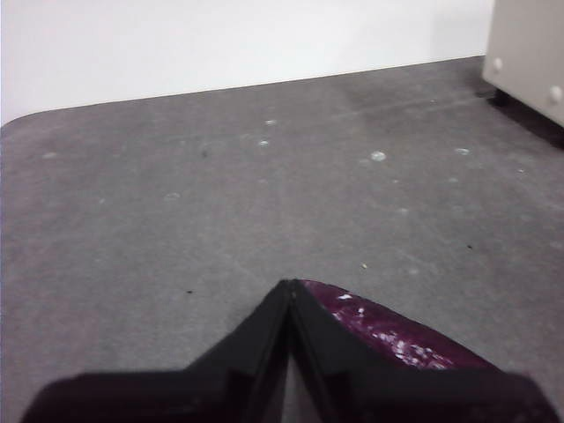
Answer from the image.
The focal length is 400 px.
nearer the camera, the surface at (146, 212) or the surface at (330, 339): The surface at (330, 339).
Distance (the surface at (330, 339), the surface at (434, 87)): 24.2 in.
d(the surface at (146, 212), the surface at (115, 56)): 16.1 in.
the surface at (434, 87) range from camera: 24.5 in.
the surface at (115, 56) to the surface at (528, 165) depth separation: 10.6 in.
the surface at (87, 261) distance from viewpoint: 13.5 in.
sensor-to-surface at (211, 286) distance: 11.9 in.
